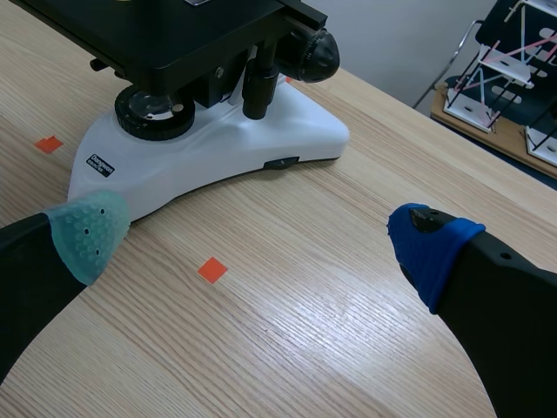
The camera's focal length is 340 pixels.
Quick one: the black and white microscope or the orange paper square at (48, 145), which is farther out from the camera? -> the orange paper square
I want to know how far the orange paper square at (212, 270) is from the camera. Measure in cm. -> 30.6 centimeters
